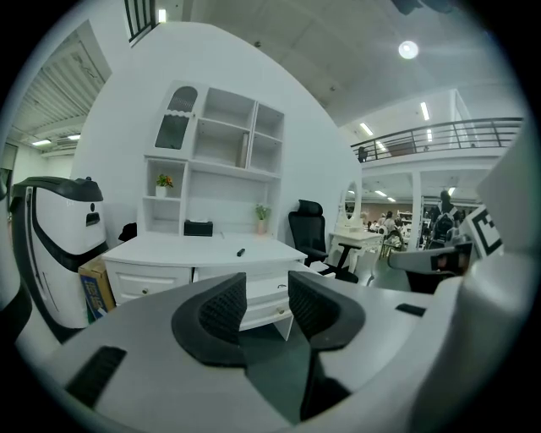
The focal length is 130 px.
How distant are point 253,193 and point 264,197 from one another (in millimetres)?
117

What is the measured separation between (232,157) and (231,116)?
1.347ft

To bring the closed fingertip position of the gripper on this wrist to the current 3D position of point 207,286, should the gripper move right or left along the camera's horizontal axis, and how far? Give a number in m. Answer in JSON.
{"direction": "left", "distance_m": 0.056}

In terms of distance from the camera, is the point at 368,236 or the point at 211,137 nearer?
the point at 211,137

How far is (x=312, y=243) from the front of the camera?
1.305 meters

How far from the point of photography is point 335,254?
163.8 cm

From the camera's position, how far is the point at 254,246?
2.564 feet

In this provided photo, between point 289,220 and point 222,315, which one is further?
point 289,220

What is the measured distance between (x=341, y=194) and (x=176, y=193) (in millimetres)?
2065

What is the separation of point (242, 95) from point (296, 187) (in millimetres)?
999

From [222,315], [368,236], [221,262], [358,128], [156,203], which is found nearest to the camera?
[222,315]

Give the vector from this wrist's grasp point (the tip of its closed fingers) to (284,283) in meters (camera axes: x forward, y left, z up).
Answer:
(0.487, -0.068, -0.305)

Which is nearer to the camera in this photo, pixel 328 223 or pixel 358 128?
pixel 328 223

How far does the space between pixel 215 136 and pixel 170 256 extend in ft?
3.148

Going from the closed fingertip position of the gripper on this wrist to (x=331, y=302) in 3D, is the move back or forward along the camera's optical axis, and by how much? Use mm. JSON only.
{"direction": "back", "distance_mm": 47}

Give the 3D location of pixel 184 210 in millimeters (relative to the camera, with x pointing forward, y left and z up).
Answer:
(774, 577, 22)

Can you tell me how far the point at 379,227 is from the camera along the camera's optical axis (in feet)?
9.888

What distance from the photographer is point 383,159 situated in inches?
125.17

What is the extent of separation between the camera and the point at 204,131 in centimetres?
84.0

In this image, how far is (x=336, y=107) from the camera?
361.0 centimetres

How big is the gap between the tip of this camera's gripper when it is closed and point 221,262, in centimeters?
46.2

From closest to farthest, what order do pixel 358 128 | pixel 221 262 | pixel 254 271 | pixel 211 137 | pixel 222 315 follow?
pixel 222 315 < pixel 221 262 < pixel 254 271 < pixel 211 137 < pixel 358 128

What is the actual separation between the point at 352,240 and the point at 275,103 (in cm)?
186.0

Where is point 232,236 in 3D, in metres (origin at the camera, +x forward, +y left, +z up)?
(0.976, 0.290, -0.182)

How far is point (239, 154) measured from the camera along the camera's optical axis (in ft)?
2.947

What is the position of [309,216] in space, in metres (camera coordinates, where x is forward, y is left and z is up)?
(1.384, -0.450, -0.039)

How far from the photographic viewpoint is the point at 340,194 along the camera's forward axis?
1796 millimetres
